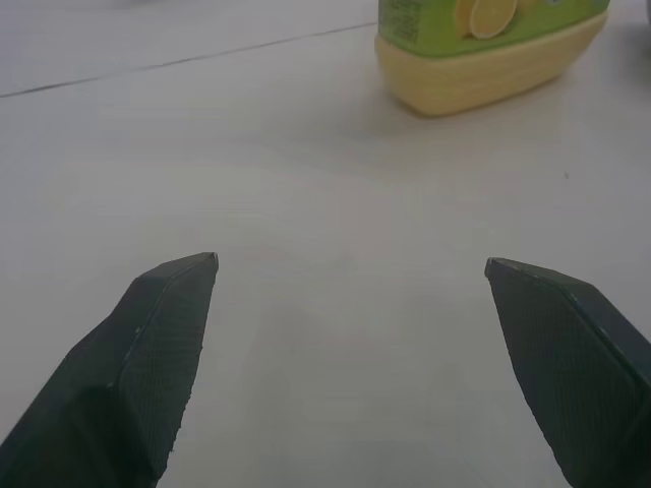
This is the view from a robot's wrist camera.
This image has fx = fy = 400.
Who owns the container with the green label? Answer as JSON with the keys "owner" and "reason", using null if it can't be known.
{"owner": null, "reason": "The photo can't show who owns it."}

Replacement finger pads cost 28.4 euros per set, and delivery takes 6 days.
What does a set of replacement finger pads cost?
A set of replacement finger pads costs 28.4 euros.

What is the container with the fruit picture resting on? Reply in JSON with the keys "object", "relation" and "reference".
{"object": "container with the fruit picture", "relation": "on", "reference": "white surface"}

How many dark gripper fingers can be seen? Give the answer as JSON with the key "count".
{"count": 2}

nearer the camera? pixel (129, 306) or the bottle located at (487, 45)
pixel (129, 306)

